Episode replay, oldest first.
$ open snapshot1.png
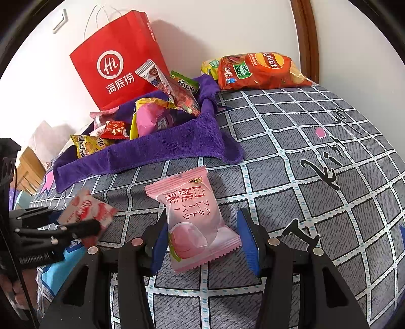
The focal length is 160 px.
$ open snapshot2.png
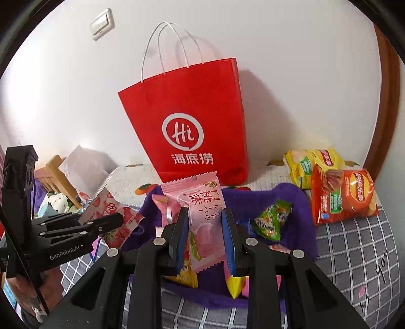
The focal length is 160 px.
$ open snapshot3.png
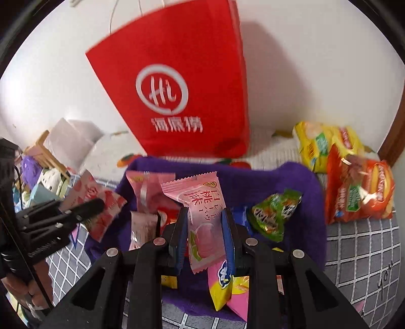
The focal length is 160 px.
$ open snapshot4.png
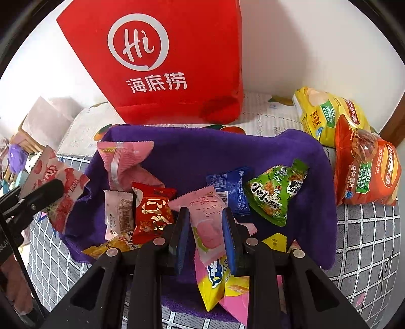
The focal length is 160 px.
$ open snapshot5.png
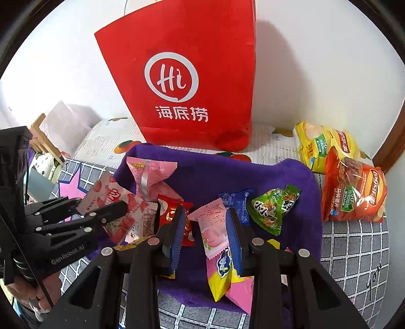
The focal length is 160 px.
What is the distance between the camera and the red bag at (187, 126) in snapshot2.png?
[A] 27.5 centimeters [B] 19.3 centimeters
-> A
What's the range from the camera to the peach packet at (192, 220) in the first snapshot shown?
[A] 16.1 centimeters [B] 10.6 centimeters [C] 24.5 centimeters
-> B
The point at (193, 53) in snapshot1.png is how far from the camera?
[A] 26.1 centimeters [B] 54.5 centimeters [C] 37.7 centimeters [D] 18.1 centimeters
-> C
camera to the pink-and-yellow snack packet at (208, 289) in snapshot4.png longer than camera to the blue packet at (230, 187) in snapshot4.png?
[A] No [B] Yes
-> A
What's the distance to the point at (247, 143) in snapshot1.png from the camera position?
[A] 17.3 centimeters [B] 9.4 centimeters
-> A
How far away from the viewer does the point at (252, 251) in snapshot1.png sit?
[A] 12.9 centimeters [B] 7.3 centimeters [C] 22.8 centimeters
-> B
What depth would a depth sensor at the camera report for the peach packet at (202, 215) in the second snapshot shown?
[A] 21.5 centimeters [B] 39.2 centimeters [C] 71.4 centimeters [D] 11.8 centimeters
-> D
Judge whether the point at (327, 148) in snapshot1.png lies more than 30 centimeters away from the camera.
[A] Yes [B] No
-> B
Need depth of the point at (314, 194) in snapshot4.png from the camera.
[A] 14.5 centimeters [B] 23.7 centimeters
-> A
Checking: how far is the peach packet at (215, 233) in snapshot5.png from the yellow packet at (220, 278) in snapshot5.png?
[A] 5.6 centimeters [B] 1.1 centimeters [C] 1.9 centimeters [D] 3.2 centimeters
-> A
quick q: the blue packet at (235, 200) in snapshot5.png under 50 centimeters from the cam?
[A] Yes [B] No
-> A
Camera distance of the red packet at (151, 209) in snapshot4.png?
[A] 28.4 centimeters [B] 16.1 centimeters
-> B
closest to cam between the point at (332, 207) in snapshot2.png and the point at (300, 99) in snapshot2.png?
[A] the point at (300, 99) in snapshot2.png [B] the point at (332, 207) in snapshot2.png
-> B
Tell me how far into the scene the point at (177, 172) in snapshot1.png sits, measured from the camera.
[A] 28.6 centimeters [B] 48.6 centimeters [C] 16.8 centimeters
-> C
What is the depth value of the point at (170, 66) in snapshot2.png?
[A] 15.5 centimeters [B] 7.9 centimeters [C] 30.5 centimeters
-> C
